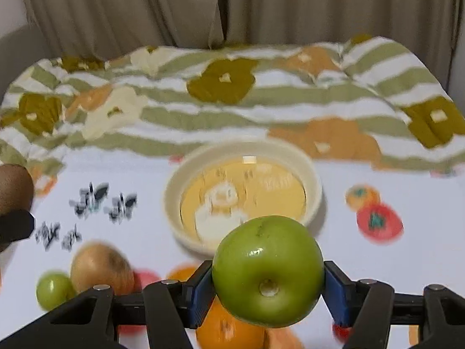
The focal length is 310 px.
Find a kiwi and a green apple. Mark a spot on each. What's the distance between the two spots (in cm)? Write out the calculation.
Kiwi: pixel (14, 187), depth ≈ 15.2 cm
Green apple: pixel (267, 265), depth ≈ 11.2 cm
Gap in the image plane ≈ 16.4 cm
Depth gap = 15.2 − 11.2 = 4.0 cm
Distance = √(gap in the image plane² + depth gap²) = √(16.4² + 4.0²) = 16.9 cm
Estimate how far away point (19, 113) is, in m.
0.94
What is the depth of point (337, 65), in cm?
109.4
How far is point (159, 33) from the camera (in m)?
1.26
